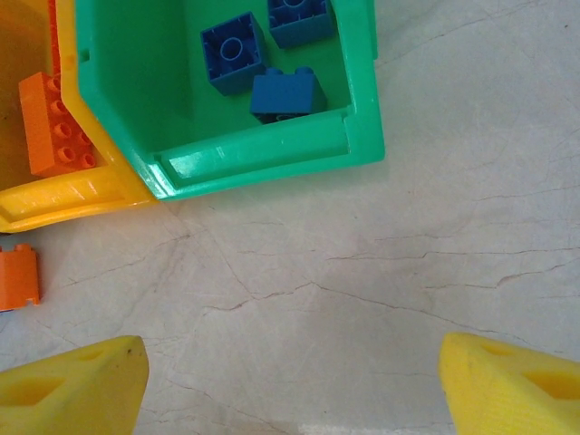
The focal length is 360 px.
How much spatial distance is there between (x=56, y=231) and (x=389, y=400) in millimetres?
246

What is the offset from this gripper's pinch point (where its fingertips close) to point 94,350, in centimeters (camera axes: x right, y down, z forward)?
(-4.5, -0.5, -1.2)

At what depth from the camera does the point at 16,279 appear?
0.24 m

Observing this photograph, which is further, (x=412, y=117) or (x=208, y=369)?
(x=208, y=369)

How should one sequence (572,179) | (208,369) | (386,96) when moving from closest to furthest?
(572,179) < (386,96) < (208,369)

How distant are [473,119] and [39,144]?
248 mm

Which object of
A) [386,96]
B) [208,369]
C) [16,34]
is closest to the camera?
[386,96]

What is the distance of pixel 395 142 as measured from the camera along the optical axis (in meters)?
0.19

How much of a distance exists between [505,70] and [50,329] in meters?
0.32

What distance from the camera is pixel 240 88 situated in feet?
0.67

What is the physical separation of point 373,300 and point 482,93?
0.12 meters

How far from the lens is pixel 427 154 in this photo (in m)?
0.18

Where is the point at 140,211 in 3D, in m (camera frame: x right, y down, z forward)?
(-0.096, -0.005, 0.234)

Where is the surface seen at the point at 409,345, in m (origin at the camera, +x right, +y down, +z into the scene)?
(0.061, 0.063, 0.176)

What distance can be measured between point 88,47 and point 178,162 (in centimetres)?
6.1

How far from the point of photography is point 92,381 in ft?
0.23

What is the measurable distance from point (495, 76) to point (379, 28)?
6.5 cm

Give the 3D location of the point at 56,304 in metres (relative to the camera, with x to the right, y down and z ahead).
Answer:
(-0.163, 0.061, 0.251)

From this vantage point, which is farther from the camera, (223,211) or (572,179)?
(223,211)

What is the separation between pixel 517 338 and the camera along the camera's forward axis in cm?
16.2

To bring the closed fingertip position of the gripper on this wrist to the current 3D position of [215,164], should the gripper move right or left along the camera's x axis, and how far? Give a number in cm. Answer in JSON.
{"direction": "left", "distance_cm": 3.5}

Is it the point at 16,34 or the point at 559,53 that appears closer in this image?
the point at 559,53

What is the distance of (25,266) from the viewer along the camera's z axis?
24.4 centimetres

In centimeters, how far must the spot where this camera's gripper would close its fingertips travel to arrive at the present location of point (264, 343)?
11.4

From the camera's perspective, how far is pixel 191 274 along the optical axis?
0.716ft

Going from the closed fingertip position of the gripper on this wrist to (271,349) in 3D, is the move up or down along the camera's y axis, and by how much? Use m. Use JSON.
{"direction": "down", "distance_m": 0.038}

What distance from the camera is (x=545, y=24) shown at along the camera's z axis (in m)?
0.17
